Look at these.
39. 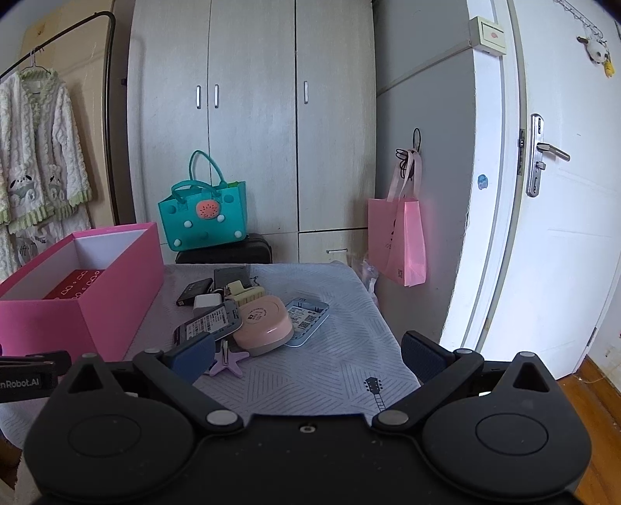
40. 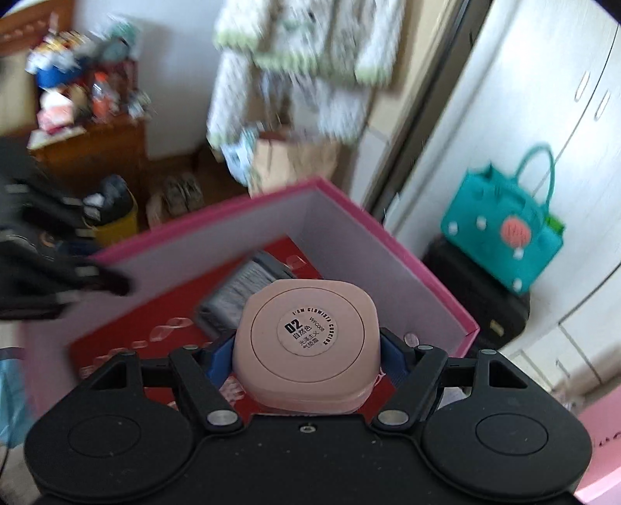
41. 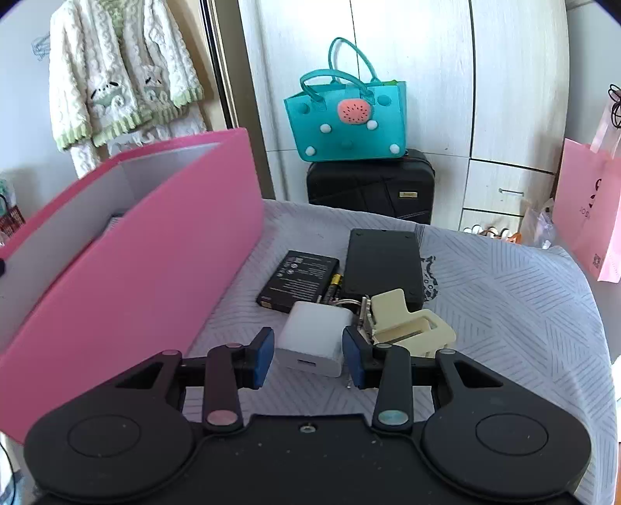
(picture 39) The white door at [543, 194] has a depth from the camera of 622 mm.
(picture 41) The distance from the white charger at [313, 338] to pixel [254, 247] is 138 mm.
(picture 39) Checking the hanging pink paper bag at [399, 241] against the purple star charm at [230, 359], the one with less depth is the purple star charm.
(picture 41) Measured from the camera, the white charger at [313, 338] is 176 mm away.
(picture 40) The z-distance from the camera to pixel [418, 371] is 76 mm.
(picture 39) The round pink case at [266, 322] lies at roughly 332 mm from the camera.
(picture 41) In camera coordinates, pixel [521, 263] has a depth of 224 mm.
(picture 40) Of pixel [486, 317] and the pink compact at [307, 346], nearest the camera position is the pink compact at [307, 346].
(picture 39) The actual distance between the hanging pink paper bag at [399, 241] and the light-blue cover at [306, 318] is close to 596 mm.
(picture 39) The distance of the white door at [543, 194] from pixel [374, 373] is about 787 mm.
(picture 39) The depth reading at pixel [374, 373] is 297 mm.
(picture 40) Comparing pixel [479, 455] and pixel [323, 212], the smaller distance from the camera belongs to pixel [479, 455].
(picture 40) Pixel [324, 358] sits 112 mm from the camera.
